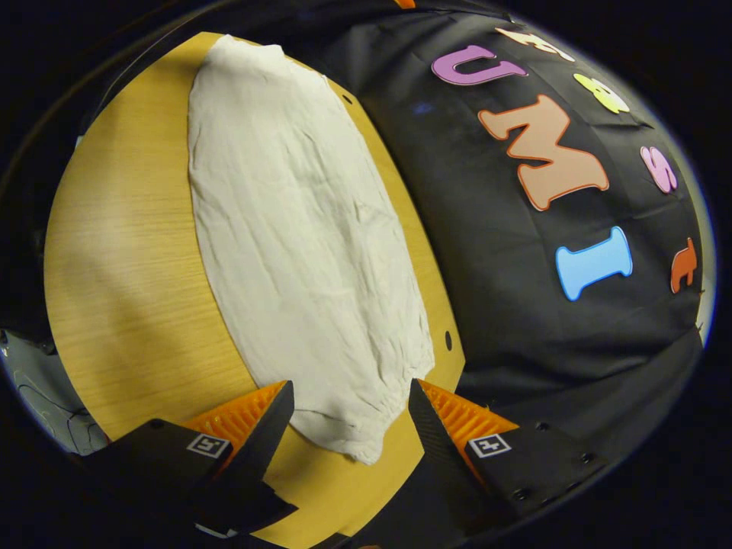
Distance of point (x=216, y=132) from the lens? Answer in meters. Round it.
0.17 meters.

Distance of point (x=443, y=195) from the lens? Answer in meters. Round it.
0.70 meters.

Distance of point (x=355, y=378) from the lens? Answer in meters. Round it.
0.23 meters.

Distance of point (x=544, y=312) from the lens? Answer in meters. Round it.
0.56 meters.

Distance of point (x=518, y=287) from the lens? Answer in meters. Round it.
0.60 meters.

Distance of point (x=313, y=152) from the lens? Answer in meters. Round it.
0.29 meters.

